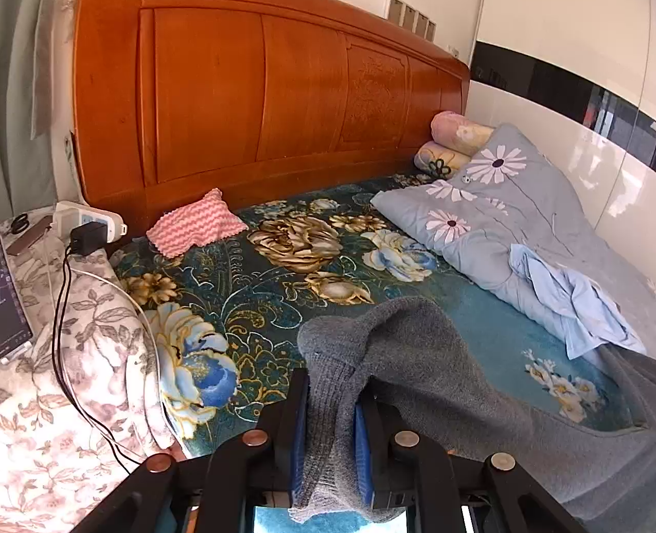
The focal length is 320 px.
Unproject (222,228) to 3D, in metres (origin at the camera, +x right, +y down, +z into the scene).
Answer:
(-0.233, -0.086, 0.669)

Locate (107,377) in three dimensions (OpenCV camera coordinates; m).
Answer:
(-0.274, 0.131, 0.305)

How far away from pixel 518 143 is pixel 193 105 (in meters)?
1.14

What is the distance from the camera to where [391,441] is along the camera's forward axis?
0.242ft

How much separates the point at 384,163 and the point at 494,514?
1234 millimetres

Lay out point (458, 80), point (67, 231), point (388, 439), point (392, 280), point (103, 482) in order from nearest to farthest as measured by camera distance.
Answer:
point (388, 439), point (103, 482), point (67, 231), point (392, 280), point (458, 80)

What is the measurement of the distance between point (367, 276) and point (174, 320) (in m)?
0.39

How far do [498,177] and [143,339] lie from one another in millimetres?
1161

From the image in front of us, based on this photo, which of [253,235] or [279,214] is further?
[279,214]

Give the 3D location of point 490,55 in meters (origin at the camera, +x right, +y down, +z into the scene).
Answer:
(1.013, -1.356, 1.472)

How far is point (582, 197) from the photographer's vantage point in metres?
1.38

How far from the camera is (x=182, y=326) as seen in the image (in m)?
0.44

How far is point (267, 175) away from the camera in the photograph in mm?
818

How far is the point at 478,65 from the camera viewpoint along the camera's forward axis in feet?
5.11

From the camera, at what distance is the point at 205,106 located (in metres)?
0.59

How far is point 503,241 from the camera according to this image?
0.77 meters

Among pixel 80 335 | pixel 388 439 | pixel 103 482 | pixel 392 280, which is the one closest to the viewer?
pixel 388 439

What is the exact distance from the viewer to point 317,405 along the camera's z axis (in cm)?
9.8

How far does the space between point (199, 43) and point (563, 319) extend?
3.201 feet

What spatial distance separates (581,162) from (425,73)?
108.8 centimetres

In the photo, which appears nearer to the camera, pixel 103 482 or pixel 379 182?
pixel 103 482

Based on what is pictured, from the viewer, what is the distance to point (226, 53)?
555 millimetres

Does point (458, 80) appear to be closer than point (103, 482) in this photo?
No
